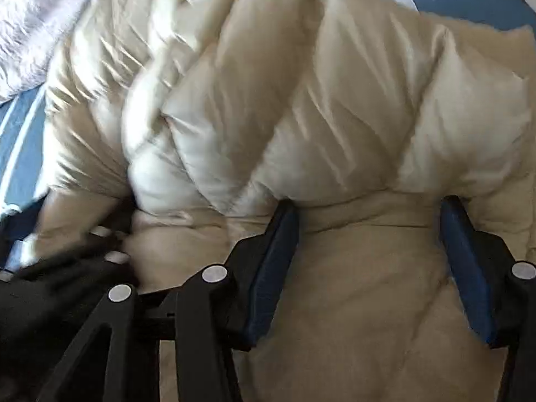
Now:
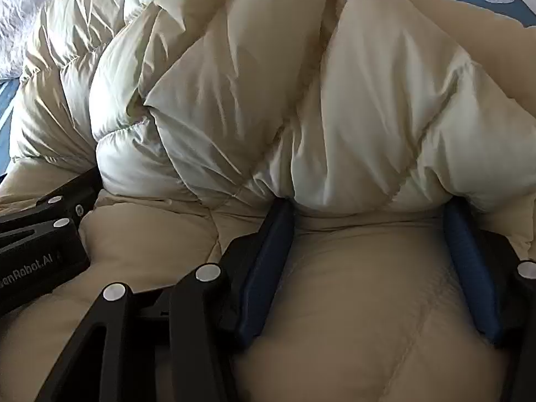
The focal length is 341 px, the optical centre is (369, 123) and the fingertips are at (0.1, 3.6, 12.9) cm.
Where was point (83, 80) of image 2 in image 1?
[115, 110]
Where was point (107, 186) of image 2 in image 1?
[138, 203]
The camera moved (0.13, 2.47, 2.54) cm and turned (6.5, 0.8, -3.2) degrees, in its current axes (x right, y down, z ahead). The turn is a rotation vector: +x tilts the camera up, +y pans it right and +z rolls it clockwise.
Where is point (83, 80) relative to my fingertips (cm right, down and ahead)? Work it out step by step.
Same point in image 1: (115, 110)
Lens distortion: too large to triangulate
Depth by eye ≈ 11.0 cm
Right of the camera ≈ -12.7 cm
Down from the camera ≈ -1.9 cm
Offset = (right, down, depth) - fingertips = (-12.7, -1.9, 11.0) - (0.1, 3.6, 12.9) = (-12.8, -5.5, -1.9) cm
Between the fingers? no
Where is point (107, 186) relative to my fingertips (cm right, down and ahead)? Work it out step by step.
Same point in image 1: (138, 203)
Lens distortion: large, but it mostly cancels out here
Without the rotation = (138, 203) rotated by (-6.5, -0.8, 3.2) degrees = (118, 232)
Shift in y = 232 - 186 = 46 px
Pixels from centre = 232 - 123 = 109 px
Depth = (focal length * move down - pixels from centre * move ahead) / shift = (341 * 2.47 - 109 * 2.54) / 46 = (842.27 - 276.86) / 46 = 565.41 / 46 = 12.3 cm
Right of the camera ≈ -12.3 cm
Down from the camera ≈ 3.0 cm
Offset = (right, down, depth) - fingertips = (-12.3, 3.0, 12.3) - (0.1, 3.6, 12.9) = (-12.4, -0.6, -0.6) cm
Between the fingers? no
